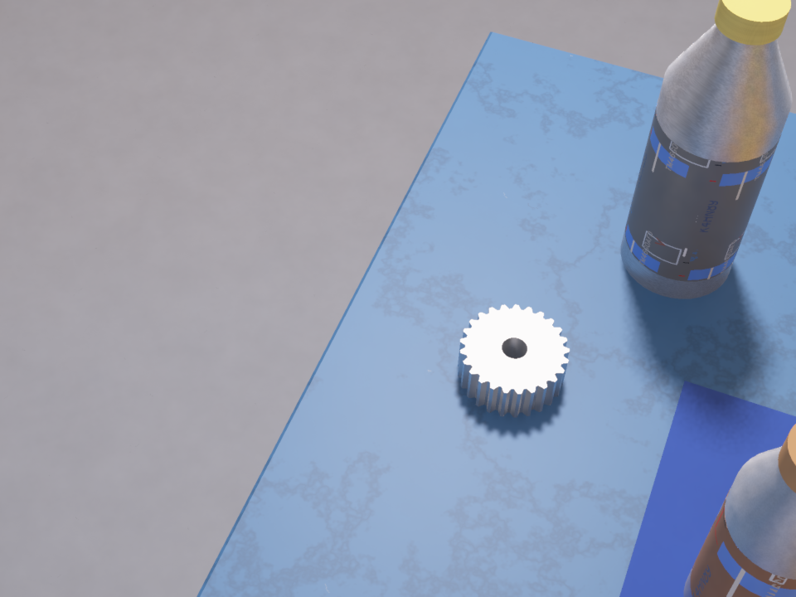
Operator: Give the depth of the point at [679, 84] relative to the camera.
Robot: 22.4 inches
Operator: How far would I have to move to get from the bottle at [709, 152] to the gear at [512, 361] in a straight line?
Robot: 5.3 inches
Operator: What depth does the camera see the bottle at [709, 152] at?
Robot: 22.6 inches
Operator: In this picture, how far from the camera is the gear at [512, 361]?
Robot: 23.9 inches
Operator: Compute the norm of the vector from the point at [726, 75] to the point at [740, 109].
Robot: 0.7 inches
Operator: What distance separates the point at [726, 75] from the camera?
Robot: 21.7 inches
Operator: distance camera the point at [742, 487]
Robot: 18.8 inches
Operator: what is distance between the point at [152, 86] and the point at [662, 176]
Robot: 60.9 inches
